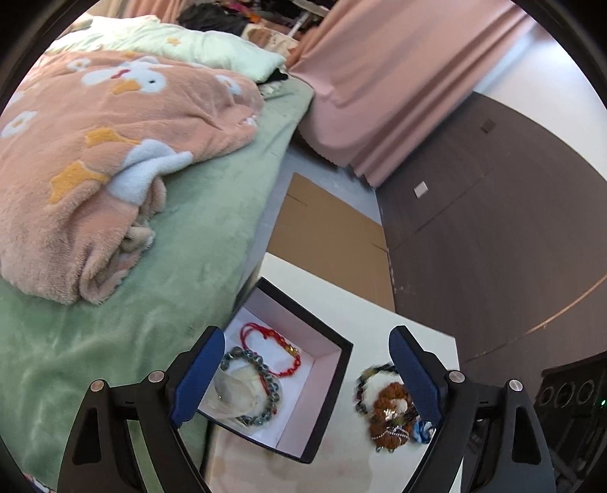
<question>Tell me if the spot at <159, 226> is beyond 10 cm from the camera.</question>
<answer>yes</answer>
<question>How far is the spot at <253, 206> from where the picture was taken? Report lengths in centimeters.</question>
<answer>32.4 cm</answer>
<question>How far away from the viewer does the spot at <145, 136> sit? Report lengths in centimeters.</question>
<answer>18.1 cm</answer>
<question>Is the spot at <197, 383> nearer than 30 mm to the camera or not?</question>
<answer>no</answer>
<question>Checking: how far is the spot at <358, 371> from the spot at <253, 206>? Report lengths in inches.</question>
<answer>10.4 in</answer>
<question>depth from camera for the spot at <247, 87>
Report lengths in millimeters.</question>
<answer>412 mm</answer>
